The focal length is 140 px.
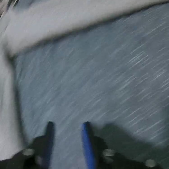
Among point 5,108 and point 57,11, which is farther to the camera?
point 57,11

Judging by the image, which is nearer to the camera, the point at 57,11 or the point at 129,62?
the point at 129,62

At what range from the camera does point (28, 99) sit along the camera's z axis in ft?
0.738

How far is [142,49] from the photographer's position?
0.517 ft

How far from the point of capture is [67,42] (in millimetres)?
232

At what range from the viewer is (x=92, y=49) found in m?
0.197

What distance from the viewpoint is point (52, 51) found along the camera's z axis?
241 mm

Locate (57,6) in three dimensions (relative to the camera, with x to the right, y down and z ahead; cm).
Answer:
(-5.7, -18.0, 27.6)

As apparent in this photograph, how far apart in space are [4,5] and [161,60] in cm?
59.1

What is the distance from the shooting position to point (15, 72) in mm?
273

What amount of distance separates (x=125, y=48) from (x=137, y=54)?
1.9 centimetres

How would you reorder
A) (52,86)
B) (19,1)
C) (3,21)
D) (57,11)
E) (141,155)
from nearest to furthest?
(141,155) < (52,86) < (57,11) < (3,21) < (19,1)

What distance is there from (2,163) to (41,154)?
0.025 metres

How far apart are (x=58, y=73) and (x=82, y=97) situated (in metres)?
0.065

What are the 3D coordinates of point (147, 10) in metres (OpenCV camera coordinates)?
(0.099, -0.113, 0.174)

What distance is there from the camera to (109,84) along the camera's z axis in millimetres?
161

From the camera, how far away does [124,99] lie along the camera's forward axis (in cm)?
14.5
